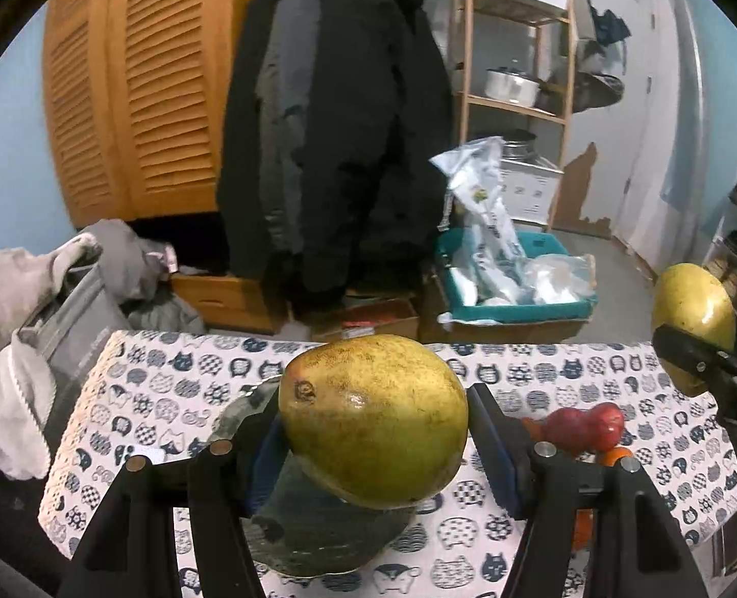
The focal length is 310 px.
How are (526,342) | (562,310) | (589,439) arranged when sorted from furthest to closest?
(526,342) → (562,310) → (589,439)

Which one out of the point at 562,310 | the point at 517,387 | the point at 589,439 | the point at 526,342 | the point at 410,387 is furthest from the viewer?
the point at 526,342

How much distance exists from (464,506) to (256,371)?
1.058 ft

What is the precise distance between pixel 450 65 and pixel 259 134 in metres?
0.71

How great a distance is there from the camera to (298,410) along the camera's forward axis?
84 millimetres

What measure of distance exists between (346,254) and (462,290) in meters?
0.25

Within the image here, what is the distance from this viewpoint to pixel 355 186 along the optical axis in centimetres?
54.1

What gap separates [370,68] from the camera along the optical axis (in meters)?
0.44

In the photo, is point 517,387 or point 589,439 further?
point 517,387

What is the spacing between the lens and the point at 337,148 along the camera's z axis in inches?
19.01

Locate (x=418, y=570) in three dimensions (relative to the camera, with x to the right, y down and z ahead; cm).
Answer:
(4.6, 27.1, 22.2)

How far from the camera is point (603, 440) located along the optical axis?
290 millimetres

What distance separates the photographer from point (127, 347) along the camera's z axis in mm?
427

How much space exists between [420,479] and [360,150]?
51.8 cm

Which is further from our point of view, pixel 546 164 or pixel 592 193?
pixel 592 193

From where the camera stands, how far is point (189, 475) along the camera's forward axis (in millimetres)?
59

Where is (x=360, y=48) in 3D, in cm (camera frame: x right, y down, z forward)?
(-2.0, -43.9, 42.0)

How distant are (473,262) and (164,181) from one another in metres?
0.78

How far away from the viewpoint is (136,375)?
1.278ft

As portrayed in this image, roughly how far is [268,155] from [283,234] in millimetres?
168

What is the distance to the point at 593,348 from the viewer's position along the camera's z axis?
42.5 centimetres

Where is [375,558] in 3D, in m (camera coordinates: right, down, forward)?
(0.004, 0.269, 0.242)

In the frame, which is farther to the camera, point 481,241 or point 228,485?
point 481,241
